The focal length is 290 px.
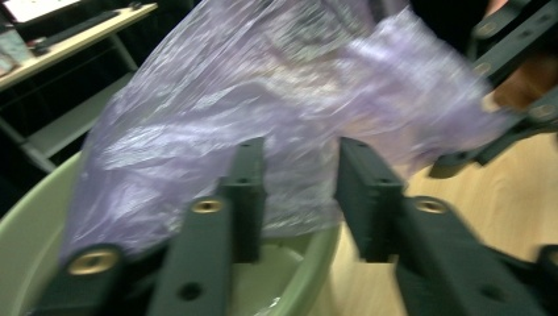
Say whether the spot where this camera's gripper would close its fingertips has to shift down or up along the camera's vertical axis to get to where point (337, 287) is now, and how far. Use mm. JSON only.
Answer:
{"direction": "down", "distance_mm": 125}

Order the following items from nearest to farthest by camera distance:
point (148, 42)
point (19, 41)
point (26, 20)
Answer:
point (19, 41) → point (26, 20) → point (148, 42)

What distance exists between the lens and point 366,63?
0.130 meters

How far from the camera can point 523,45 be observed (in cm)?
14.6

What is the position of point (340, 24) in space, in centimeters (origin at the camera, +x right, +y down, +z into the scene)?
(3.1, -6.8, 14.5)

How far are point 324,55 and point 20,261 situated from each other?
0.726 ft

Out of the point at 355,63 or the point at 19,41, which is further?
the point at 19,41

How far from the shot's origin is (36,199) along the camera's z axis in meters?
0.197

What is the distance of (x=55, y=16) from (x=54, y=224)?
189.0 cm

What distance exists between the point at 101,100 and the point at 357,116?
6.786 feet

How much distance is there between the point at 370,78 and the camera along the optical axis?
125mm

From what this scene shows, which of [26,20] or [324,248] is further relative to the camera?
[26,20]

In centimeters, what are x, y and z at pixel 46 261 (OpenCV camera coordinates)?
(-15.8, 7.0, 19.3)

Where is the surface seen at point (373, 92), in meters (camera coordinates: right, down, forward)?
(0.039, -0.027, 0.120)

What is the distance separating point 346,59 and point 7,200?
1.775m

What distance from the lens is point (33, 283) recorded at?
181mm

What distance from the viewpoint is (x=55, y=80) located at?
1.671m

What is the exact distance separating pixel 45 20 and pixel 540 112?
6.772 feet

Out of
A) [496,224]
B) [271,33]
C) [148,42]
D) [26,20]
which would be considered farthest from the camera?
[148,42]

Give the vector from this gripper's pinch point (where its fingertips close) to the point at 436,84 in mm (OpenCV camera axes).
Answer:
(56, -38, 5)

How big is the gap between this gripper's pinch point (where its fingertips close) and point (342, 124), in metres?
0.026

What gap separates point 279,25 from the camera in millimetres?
146

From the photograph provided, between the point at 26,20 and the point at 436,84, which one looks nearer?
the point at 436,84

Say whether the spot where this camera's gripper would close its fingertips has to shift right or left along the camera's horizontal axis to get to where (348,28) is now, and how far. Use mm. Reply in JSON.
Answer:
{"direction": "right", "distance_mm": 25}

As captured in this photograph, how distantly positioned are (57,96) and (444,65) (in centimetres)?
212.5

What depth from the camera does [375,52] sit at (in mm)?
133

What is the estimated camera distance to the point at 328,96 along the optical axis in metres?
0.120
